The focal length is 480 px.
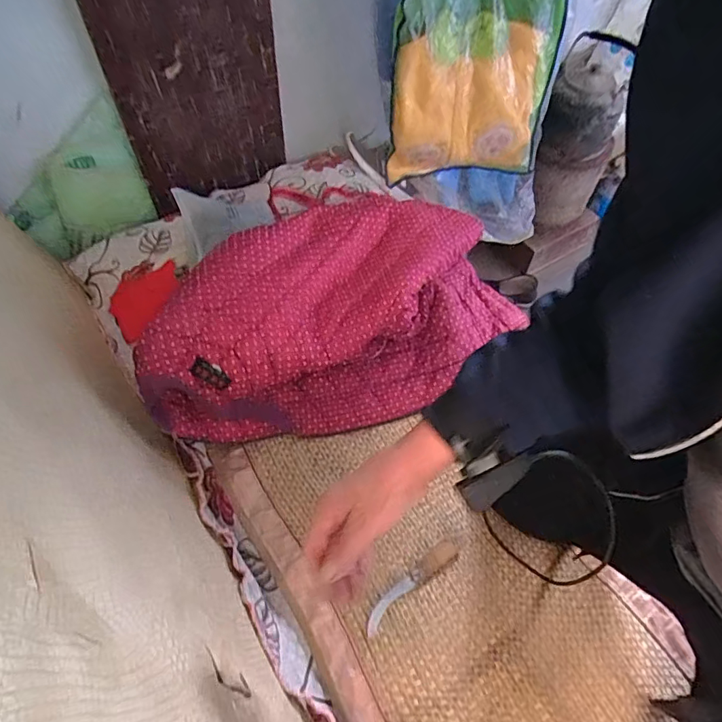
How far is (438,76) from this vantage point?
847mm

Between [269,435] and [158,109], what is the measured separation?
0.598 metres

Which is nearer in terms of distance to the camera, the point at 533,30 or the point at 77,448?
the point at 77,448

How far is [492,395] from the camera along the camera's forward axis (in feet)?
1.330

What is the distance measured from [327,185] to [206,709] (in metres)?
0.887

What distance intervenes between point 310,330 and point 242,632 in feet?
1.266

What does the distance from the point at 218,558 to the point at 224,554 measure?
1.5 cm

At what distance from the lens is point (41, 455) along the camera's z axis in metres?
0.428

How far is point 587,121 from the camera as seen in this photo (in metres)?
1.057

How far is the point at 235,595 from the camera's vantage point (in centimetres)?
57.9

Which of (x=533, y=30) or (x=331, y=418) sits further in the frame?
(x=533, y=30)

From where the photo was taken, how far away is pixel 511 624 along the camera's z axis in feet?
1.994

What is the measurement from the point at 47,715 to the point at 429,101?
0.966 meters

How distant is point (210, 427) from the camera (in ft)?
2.282

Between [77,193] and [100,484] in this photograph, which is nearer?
[100,484]

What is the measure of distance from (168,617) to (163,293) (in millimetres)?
540

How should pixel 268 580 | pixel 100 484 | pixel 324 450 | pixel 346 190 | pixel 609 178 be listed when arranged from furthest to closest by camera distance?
pixel 609 178, pixel 346 190, pixel 324 450, pixel 268 580, pixel 100 484

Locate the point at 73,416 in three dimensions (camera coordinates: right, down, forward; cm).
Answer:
(-31.6, 6.1, 52.5)

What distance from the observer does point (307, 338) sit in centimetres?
68.3

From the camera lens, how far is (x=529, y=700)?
0.556 meters

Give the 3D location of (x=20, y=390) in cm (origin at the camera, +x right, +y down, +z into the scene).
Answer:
(-33.6, 2.9, 47.0)

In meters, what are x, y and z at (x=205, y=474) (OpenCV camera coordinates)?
(-0.228, 0.167, 0.702)

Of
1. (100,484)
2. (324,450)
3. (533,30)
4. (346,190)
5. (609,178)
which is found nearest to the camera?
(100,484)
